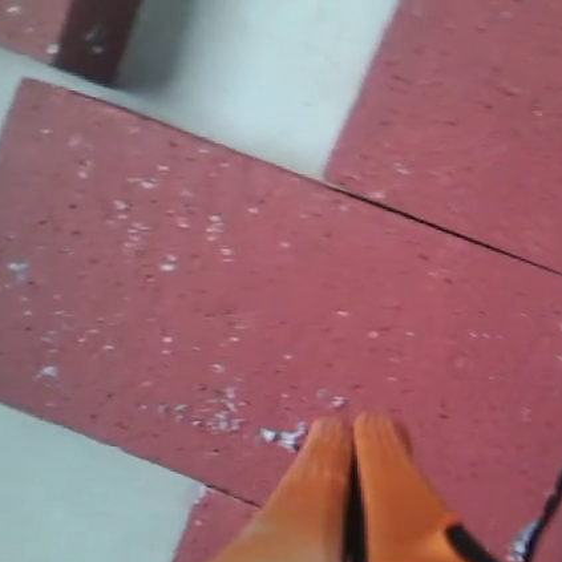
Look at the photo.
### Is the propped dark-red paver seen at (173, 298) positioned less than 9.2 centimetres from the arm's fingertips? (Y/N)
N

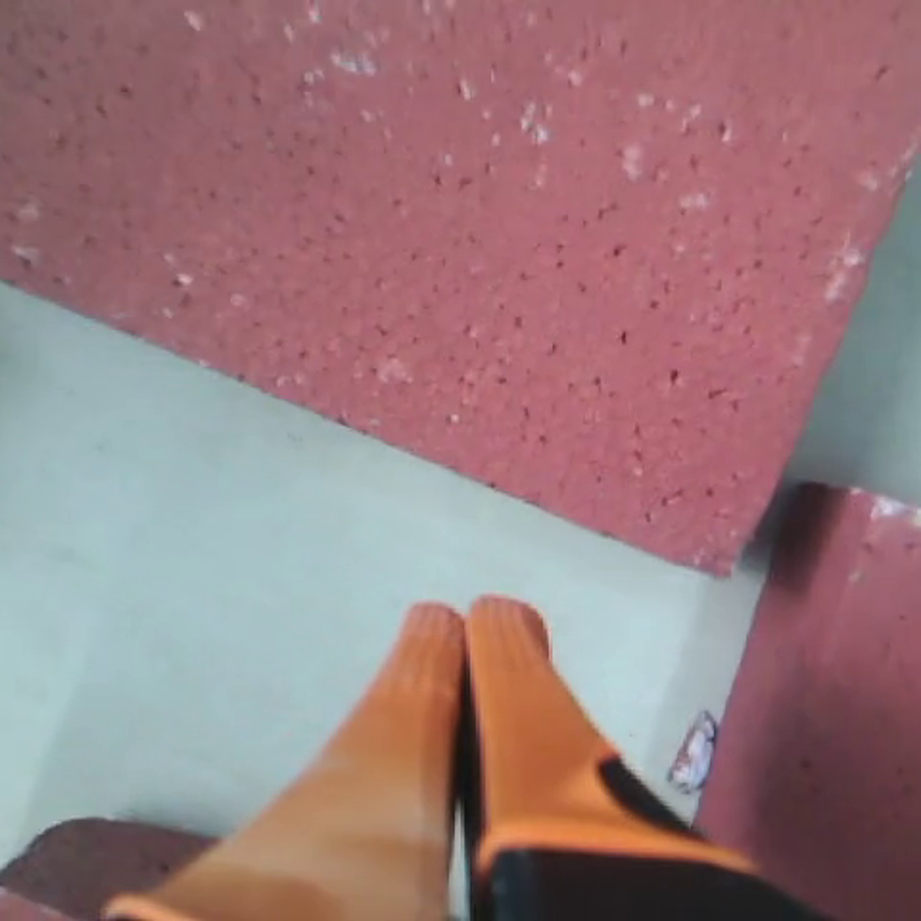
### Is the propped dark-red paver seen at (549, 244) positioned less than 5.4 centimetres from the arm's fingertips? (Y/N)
N

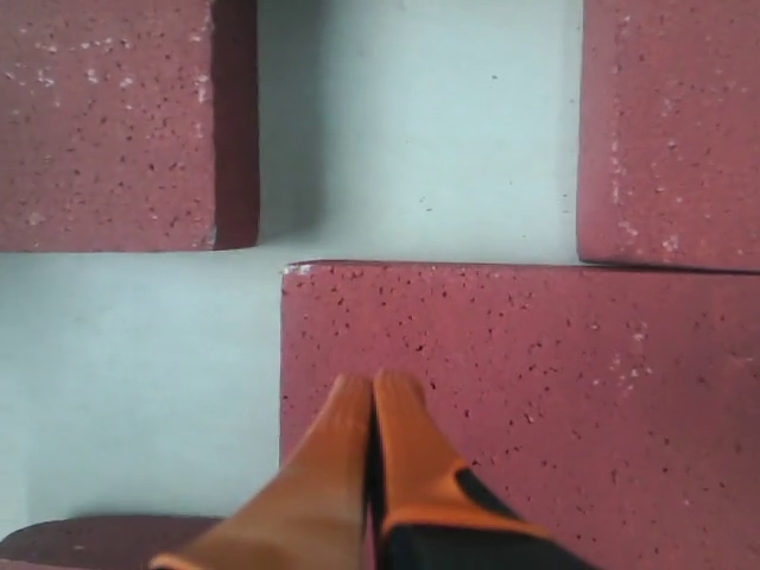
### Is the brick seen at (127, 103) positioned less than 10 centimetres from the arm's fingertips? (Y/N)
N

